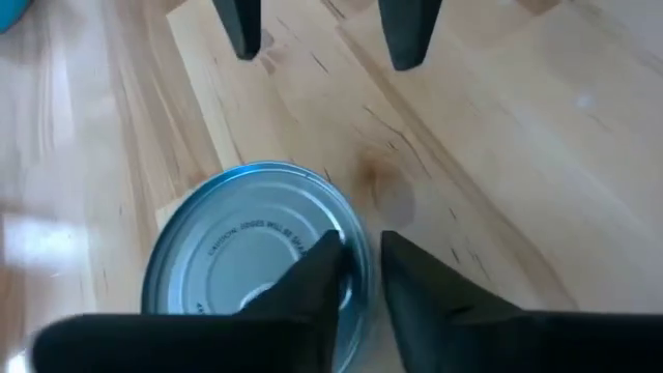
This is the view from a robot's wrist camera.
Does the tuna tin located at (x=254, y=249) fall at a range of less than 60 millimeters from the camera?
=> No
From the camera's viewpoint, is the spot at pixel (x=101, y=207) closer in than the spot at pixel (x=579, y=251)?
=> No
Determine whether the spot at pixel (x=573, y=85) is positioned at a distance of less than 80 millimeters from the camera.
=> No
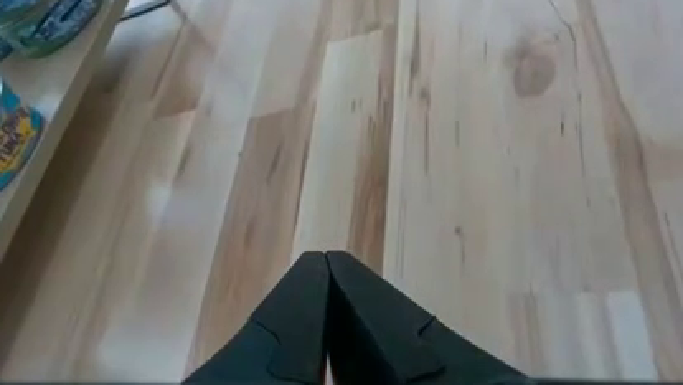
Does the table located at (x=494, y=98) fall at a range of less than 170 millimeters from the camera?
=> No
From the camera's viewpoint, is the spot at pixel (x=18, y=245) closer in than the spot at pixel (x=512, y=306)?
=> No
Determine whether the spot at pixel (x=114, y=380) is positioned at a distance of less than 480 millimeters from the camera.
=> Yes
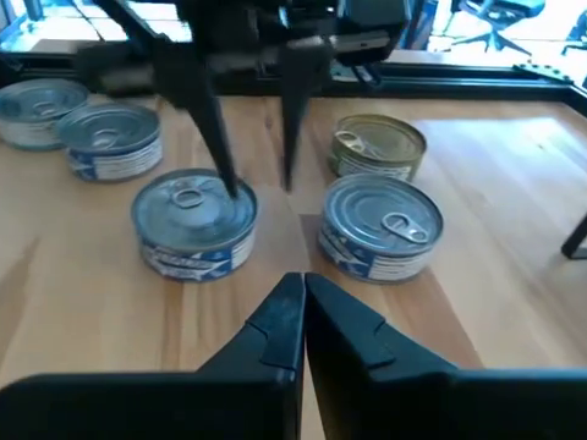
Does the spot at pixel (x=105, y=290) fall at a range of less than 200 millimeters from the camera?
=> No
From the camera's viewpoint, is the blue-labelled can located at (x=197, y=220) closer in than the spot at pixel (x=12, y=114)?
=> Yes
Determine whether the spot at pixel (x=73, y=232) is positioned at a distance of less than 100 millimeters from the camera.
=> No
